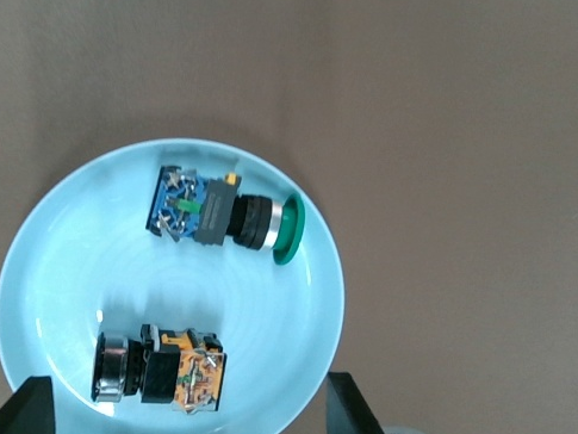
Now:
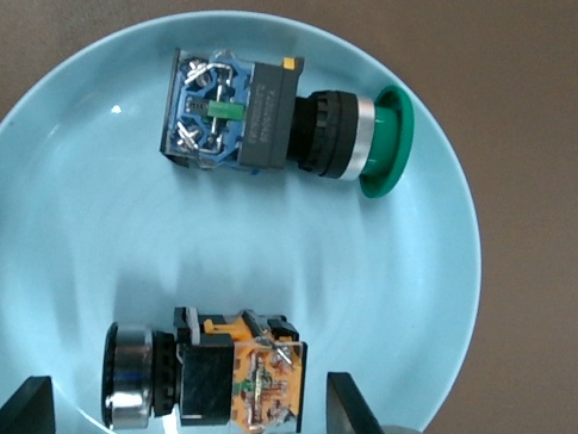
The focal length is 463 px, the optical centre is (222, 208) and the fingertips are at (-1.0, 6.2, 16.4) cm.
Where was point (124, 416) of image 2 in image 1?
[105, 394]
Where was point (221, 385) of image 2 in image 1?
[169, 378]
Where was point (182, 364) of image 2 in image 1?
[146, 363]
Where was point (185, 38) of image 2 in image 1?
[167, 152]
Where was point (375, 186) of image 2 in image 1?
[282, 257]
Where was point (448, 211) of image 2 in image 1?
[326, 275]
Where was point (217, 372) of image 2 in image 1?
[168, 369]
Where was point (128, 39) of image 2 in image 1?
[129, 152]
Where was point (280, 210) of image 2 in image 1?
[219, 265]
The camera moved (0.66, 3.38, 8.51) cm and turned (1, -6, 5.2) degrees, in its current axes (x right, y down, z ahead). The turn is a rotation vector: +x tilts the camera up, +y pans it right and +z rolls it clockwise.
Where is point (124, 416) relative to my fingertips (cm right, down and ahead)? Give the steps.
In image 1: (105, 394)
Lens distortion: small
Without the rotation = (105, 394) rotated by (-1, 6, -5.2) degrees = (172, 407)
Parallax in x = 172 - 124 = 48 px
Pixels from centre = 172 - 222 = -50 px
Depth = (focal length · move right - pixels from centre · move ahead) / parallax = (463 · 0.66 - (-50) · 8.51) / 48 = (305.58 - (-425.5)) / 48 = 731.08 / 48 = 15.2 cm
Right of the camera = (x - centre x) · depth / focal length = (124 - 222) · 15.2 / 463 = -3.2 cm
Down from the camera = (y - centre y) · depth / focal length = (416 - 208) · 15.2 / 463 = 6.8 cm
From the fingertips = (right, down, depth) - fingertips = (-3.2, 6.8, 15.2) - (-1.0, 6.2, 16.4) = (-2.2, 0.6, -1.2) cm
Between the fingers? maybe
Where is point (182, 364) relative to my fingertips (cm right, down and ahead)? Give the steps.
In image 1: (146, 363)
Lens distortion: small
Without the rotation = (146, 363) rotated by (-1, 6, -5.2) degrees = (209, 374)
Parallax in x = 209 - 182 = 27 px
Pixels from centre = 209 - 222 = -13 px
Depth = (focal length · move right - pixels from centre · move ahead) / parallax = (463 · 0.66 - (-13) · 8.51) / 27 = (305.58 - (-110.63)) / 27 = 416.21 / 27 = 15.4 cm
Right of the camera = (x - centre x) · depth / focal length = (182 - 222) · 15.4 / 463 = -1.3 cm
Down from the camera = (y - centre y) · depth / focal length = (364 - 208) · 15.4 / 463 = 5.2 cm
From the fingertips = (right, down, depth) - fingertips = (-1.3, 5.2, 15.4) - (-1.0, 6.2, 16.4) = (-0.3, -1.0, -1.0) cm
Between the fingers? maybe
